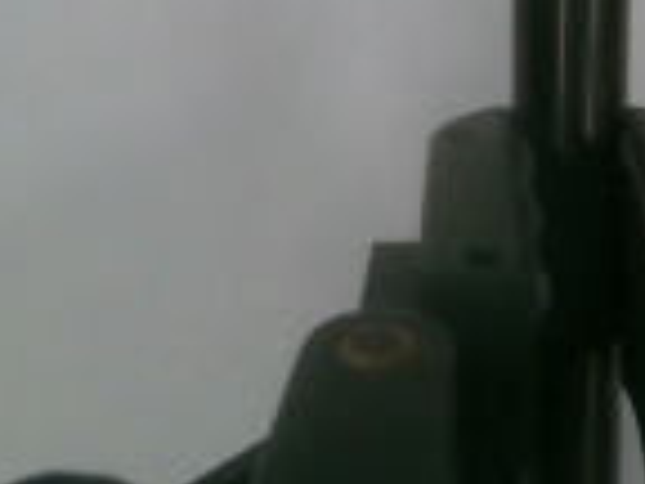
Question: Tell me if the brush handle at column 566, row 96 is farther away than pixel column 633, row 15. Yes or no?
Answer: no

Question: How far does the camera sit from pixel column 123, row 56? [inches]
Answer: Looks like 5.4 inches.

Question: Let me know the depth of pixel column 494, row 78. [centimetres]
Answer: About 13.6 centimetres from the camera.

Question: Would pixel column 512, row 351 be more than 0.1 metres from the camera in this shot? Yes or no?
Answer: no

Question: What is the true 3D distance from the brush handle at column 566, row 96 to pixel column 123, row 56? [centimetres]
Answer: 7.8 centimetres or so.

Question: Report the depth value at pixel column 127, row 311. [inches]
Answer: I'd estimate 5.4 inches.

